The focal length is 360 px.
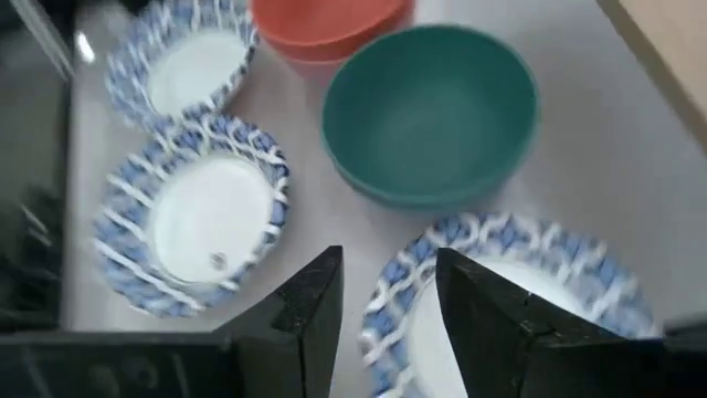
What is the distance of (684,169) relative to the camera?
29.0cm

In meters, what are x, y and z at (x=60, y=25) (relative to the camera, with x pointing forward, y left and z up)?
(0.485, 0.402, 0.238)

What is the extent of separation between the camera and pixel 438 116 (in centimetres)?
30.6

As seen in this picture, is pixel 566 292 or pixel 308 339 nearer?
pixel 308 339

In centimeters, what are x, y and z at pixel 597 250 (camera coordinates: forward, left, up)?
(28.1, -19.3, -4.0)

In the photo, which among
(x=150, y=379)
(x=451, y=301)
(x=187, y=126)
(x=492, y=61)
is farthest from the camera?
(x=187, y=126)

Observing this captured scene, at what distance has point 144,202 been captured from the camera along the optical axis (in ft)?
1.171

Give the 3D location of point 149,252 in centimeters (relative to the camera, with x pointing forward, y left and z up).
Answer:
(34.1, 19.5, -5.0)

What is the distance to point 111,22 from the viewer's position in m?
0.503

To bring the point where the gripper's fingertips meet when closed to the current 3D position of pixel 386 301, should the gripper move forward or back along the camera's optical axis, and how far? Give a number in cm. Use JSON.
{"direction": "forward", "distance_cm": 18.0}

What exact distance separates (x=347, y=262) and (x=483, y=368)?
0.245m

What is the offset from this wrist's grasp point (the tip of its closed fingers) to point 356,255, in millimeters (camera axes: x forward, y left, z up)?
(207, 8, -31)

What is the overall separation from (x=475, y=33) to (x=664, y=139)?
0.190 meters

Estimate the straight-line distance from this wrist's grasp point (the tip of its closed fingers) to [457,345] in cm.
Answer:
3.2

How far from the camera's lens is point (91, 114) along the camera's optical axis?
0.450 m

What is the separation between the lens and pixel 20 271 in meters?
0.354

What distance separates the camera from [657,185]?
11.41 inches

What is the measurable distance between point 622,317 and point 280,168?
287 millimetres

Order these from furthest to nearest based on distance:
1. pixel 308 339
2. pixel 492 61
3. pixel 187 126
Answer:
pixel 187 126, pixel 492 61, pixel 308 339

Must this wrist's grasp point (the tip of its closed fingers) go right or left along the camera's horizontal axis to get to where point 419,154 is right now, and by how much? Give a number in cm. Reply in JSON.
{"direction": "right", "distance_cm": 4.4}

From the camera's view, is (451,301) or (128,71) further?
(128,71)

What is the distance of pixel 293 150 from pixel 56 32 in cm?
39.3

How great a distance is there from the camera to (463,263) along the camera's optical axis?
0.090 metres

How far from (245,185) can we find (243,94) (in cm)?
11.7

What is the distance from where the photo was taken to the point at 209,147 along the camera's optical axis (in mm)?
364

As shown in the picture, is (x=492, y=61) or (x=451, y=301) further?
(x=492, y=61)

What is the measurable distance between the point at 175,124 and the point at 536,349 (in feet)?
1.278
